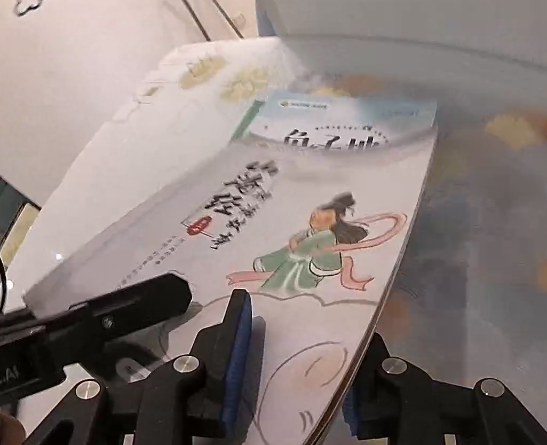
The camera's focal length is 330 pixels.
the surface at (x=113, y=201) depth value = 0.364 meters
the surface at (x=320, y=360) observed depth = 0.099 meters
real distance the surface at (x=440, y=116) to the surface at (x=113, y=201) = 0.361 meters
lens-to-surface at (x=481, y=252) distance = 0.180 meters
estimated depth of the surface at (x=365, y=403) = 0.068 meters
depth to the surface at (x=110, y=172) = 0.403 meters
